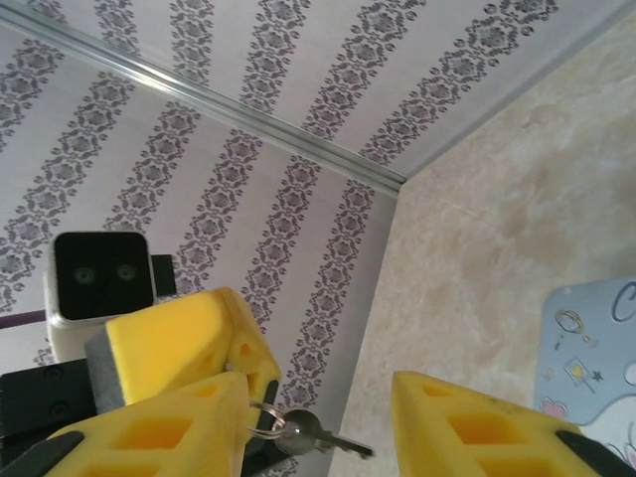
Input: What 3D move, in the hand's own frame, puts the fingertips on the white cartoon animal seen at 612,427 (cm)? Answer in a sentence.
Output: The gripper should go 14.7cm to the right, 9.6cm down and 6.5cm forward.
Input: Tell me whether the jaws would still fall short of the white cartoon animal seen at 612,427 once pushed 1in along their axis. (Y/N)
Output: Y.
